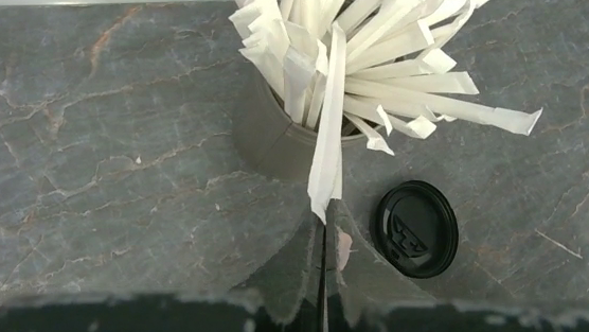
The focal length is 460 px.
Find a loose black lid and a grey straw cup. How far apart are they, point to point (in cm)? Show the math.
Loose black lid: at (417, 229), depth ≈ 45.3 cm
Grey straw cup: at (270, 132), depth ≈ 32.8 cm
Offset across the image ≈ 15.7 cm
Depth offset = 45.3 - 32.8 = 12.5 cm
Straight-line distance = √(offset across the image² + depth offset²) = √(15.7² + 12.5²) = 20.1 cm
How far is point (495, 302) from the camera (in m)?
0.47
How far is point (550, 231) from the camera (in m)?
0.52
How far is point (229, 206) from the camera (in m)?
0.41
